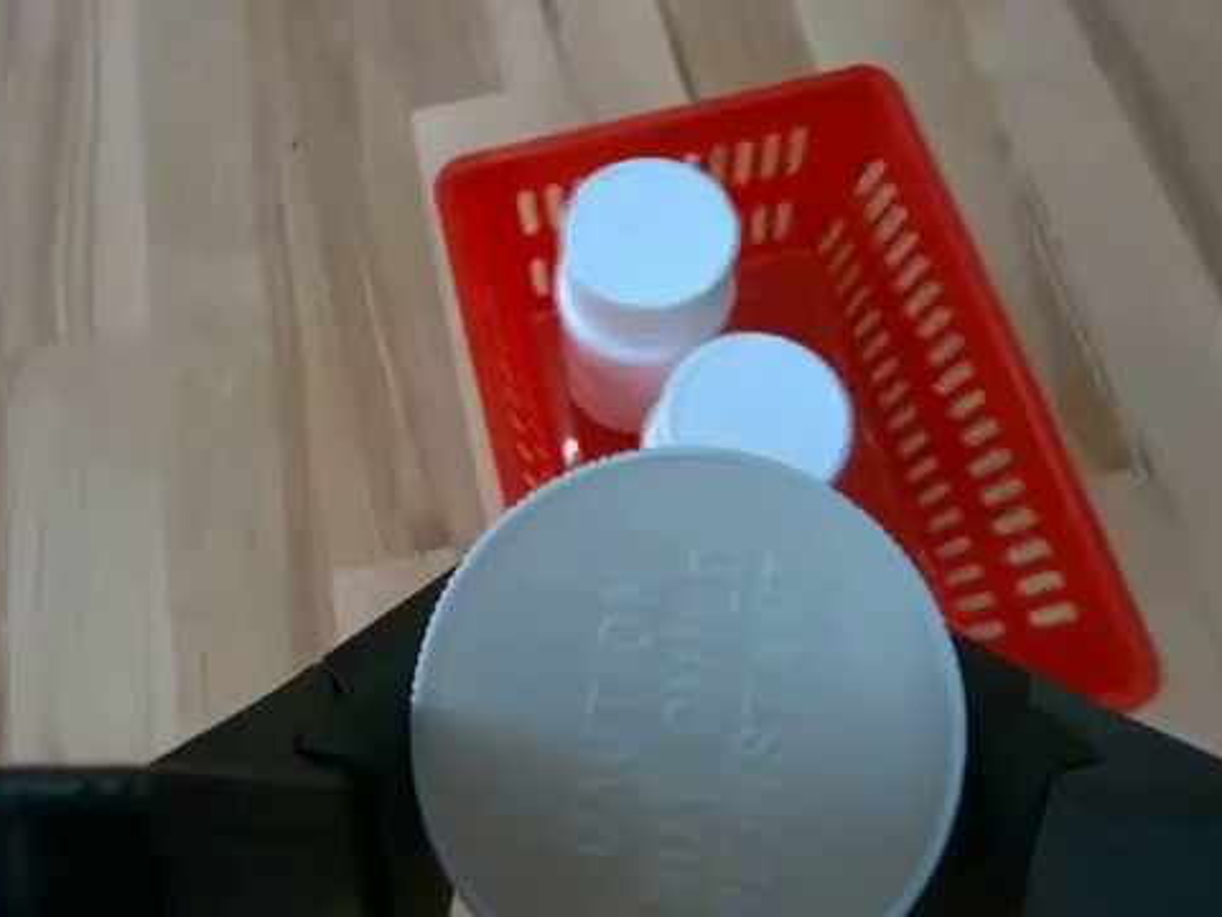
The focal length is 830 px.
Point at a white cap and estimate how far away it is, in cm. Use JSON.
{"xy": [688, 683], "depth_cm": 6.8}
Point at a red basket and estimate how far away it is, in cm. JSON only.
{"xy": [864, 281], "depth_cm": 21.2}
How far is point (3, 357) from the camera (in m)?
0.244
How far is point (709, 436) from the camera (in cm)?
15.3
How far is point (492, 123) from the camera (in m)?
0.264
